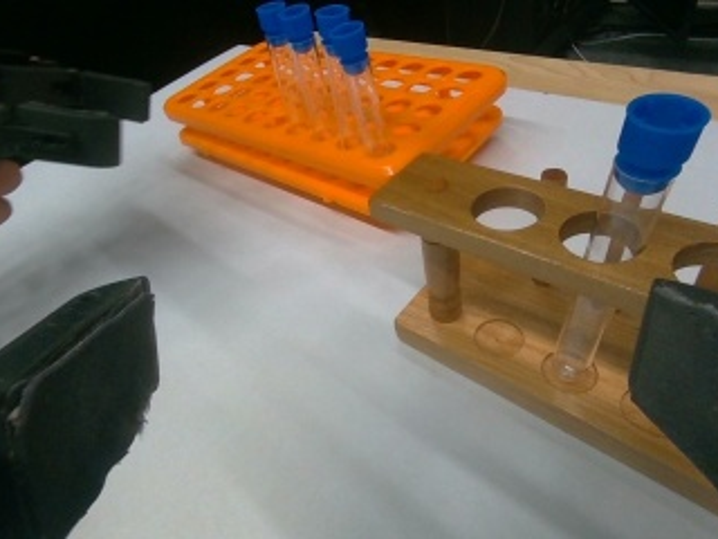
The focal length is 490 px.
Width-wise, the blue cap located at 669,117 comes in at 1.5 cm.
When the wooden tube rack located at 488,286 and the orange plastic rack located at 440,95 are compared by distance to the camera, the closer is the wooden tube rack.
